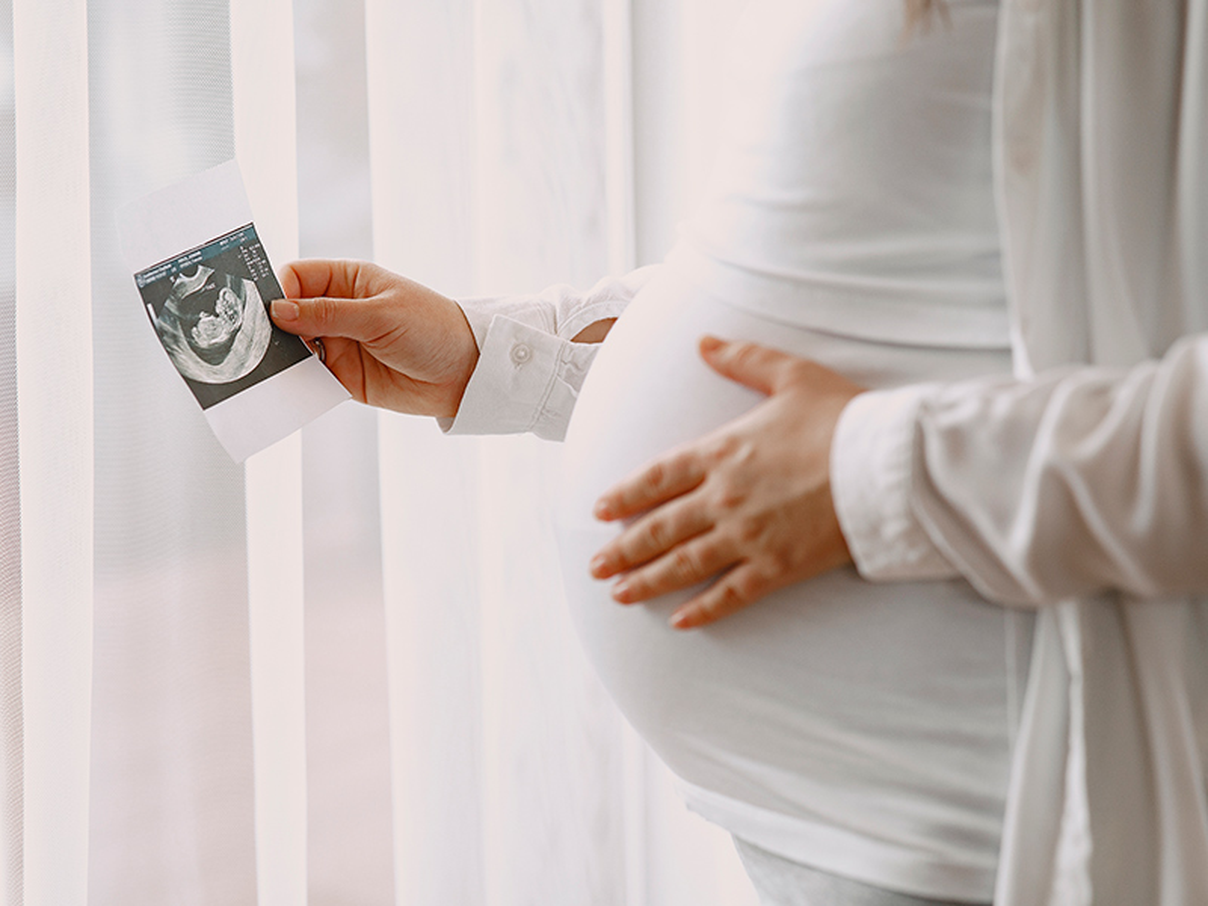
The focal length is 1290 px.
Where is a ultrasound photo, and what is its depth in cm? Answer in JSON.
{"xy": [219, 316], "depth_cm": 90.4}
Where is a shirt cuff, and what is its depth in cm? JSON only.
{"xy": [882, 486], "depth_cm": 65.1}
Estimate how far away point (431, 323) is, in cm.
101.9
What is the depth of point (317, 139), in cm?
121.7
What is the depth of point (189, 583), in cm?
110.3
